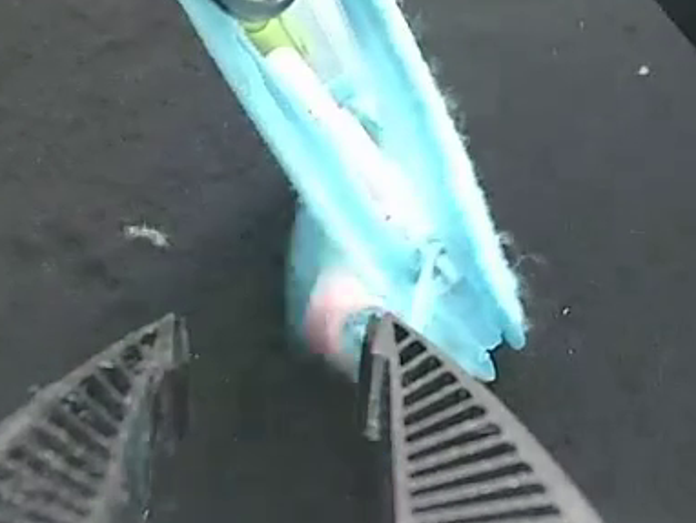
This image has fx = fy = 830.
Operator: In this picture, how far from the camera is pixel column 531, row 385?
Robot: 34.8 centimeters
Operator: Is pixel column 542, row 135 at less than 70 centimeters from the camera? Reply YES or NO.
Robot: YES
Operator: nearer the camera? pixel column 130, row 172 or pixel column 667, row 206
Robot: pixel column 130, row 172
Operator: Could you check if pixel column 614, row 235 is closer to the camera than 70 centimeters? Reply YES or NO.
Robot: YES
